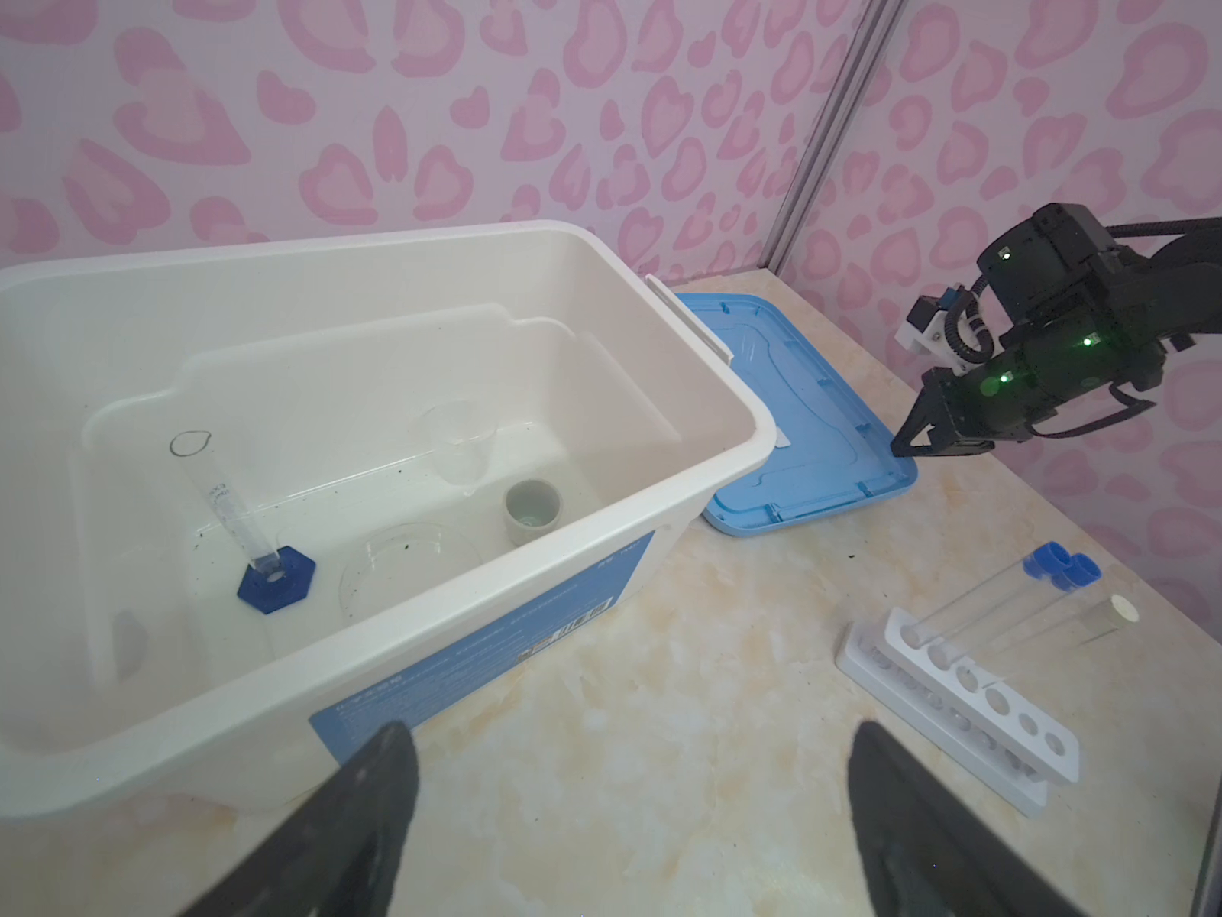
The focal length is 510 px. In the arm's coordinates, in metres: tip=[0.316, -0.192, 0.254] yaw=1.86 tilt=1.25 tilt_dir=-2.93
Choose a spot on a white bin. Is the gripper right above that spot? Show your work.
White bin: at (356, 253)
Spot straight below the gripper: (508, 910)
Error right in the image ~ -0.144 m
Error up in the image ~ 0.264 m
Image right, in the arm's axes = (cos(yaw), sin(yaw)) = (cos(1.86), sin(1.86)) = (-0.285, 0.958)
Image up, in the arm's axes = (-sin(yaw), cos(yaw)) = (-0.958, -0.285)
Move = error right * image right + error up * image up = -0.144 * (-0.285, 0.958) + 0.264 * (-0.958, -0.285) = (-0.212, -0.213) m
Target = tip + move = (0.316, -0.192) + (-0.212, -0.213) = (0.104, -0.405) m
Length of the move = sqrt((-0.212)**2 + (-0.213)**2) = 0.301 m
Lined up (within 0.02 m)? 0.301 >= 0.02, so no
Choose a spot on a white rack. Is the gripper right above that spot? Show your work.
White rack: at (961, 714)
Spot straight below the gripper: (508, 910)
Error right in the image ~ 0.319 m
Error up in the image ~ 0.109 m
Image right, in the arm's axes = (cos(yaw), sin(yaw)) = (cos(1.86), sin(1.86)) = (-0.285, 0.958)
Image up, in the arm's axes = (-sin(yaw), cos(yaw)) = (-0.958, -0.285)
Move = error right * image right + error up * image up = 0.319 * (-0.285, 0.958) + 0.109 * (-0.958, -0.285) = (-0.195, 0.275) m
Target = tip + move = (0.316, -0.192) + (-0.195, 0.275) = (0.121, 0.083) m
Length of the move = sqrt((-0.195)**2 + 0.275**2) = 0.337 m
Lined up (within 0.02 m)? 0.337 >= 0.02, so no
